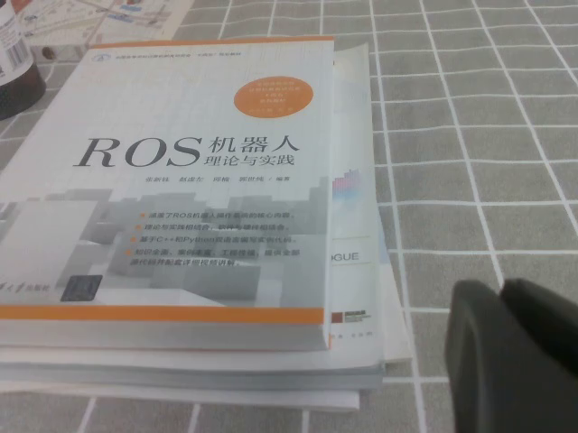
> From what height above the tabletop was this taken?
The camera is at 8.7 inches.
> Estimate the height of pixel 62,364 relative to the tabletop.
Its height is 0.7 inches.
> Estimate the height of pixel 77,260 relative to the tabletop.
It's 1.6 inches up.
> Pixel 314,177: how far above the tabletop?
Its height is 1.6 inches.
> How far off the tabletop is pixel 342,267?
Its height is 0.8 inches.
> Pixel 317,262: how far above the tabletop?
Its height is 1.5 inches.
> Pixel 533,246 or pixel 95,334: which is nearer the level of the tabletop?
Pixel 533,246 is lower.
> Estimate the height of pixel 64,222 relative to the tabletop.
Its height is 1.6 inches.
